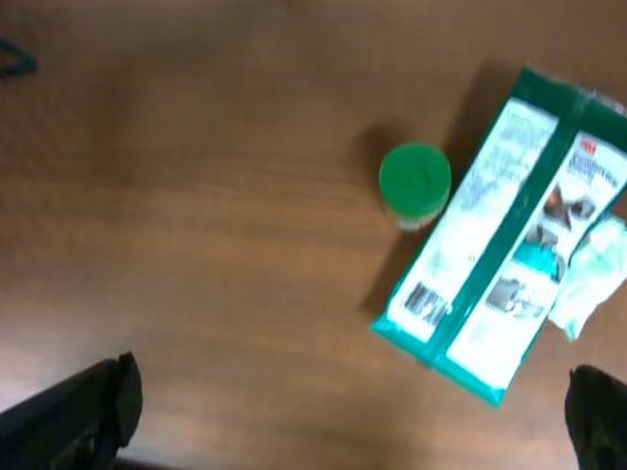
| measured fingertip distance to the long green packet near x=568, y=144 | 15 inches. |
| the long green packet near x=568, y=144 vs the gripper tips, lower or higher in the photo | Higher. |
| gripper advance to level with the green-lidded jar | 12 inches. |
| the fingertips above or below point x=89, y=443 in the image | Above. |
